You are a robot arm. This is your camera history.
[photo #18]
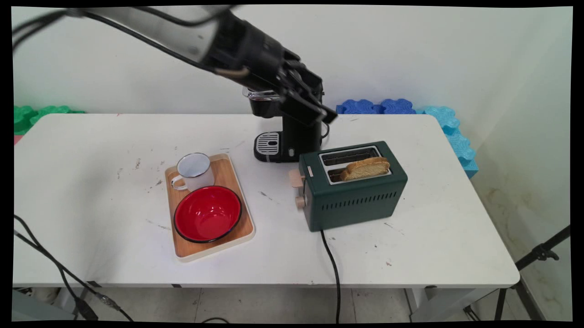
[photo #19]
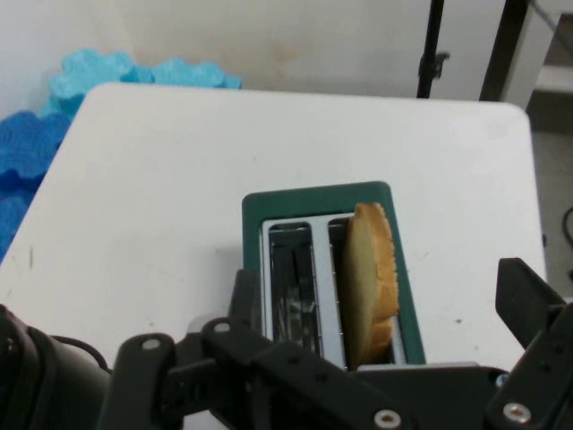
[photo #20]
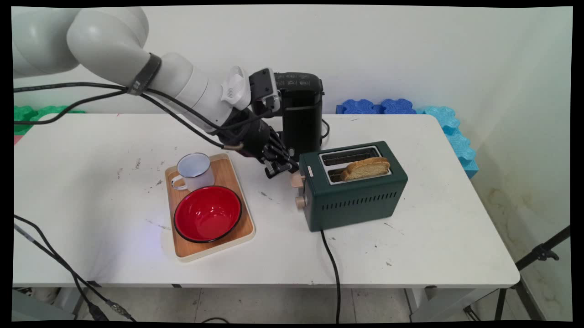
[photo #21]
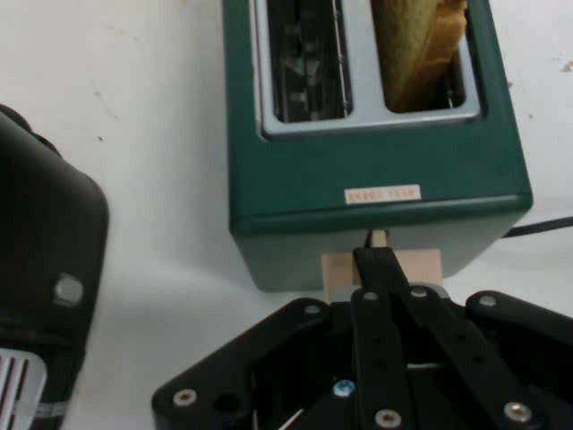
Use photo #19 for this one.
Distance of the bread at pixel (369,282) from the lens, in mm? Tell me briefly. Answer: Maybe 367 millimetres.
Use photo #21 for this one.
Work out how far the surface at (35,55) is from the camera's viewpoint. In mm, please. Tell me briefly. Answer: Close to 435 millimetres.
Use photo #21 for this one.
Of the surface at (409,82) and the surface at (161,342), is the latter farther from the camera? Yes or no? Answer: yes
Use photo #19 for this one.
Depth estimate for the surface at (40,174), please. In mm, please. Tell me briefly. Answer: Roughly 730 millimetres.
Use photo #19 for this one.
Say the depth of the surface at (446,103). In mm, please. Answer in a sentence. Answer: Its depth is about 704 millimetres.
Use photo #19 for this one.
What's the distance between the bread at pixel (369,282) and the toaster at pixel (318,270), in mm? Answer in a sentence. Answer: My estimate is 53 millimetres.
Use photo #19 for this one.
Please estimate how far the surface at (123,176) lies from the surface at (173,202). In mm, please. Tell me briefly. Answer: Roughly 81 millimetres in a straight line.
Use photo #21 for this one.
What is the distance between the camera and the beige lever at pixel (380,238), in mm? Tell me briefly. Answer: 230 millimetres.
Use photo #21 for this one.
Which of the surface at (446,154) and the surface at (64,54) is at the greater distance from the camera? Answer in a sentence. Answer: The surface at (64,54) is more distant.
